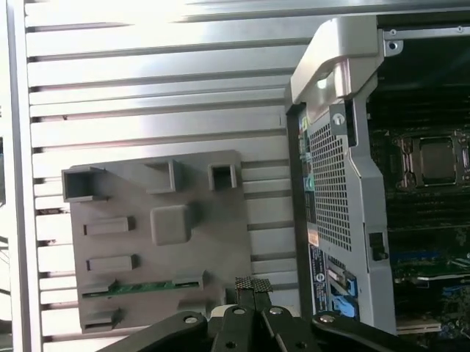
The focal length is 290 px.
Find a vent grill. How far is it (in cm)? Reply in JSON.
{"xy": [325, 146], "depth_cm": 27.2}
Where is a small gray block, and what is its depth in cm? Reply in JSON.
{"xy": [170, 221], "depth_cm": 22.5}
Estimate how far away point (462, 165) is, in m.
0.356
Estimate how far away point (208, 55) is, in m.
0.377
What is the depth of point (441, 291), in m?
0.349
